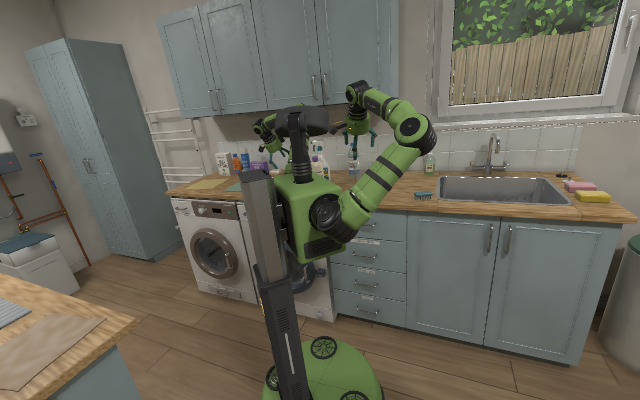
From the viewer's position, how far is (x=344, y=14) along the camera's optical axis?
1.409m

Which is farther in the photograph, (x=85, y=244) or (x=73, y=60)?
(x=85, y=244)

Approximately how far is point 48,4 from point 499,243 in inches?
161.50

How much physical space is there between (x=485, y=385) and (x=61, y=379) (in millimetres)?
1707

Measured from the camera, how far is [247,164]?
2184 mm

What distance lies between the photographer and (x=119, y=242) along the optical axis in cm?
283.7

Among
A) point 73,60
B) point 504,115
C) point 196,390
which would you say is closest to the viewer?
point 196,390

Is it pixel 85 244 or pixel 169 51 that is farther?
pixel 85 244

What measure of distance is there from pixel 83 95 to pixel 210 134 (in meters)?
1.000

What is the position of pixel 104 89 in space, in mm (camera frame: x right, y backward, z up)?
(-1826, -2325, 936)

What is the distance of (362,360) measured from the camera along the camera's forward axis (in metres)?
1.312

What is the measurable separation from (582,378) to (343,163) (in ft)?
5.733

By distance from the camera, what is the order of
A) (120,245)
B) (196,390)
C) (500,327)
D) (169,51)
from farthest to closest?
1. (120,245)
2. (169,51)
3. (196,390)
4. (500,327)

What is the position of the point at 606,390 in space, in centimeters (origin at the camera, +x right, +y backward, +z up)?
(135.5, -129.7, -90.1)

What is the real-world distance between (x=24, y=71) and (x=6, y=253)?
1592 mm

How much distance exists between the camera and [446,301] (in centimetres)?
147.0

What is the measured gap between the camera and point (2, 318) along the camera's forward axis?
95.1 cm

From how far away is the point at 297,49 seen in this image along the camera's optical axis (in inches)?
61.62

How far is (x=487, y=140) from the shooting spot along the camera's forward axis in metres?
1.626

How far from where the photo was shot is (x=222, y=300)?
2182mm

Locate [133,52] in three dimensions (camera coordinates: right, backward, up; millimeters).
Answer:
(-1644, -2418, 1300)

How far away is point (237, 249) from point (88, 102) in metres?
1.751

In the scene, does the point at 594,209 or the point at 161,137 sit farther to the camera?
the point at 161,137
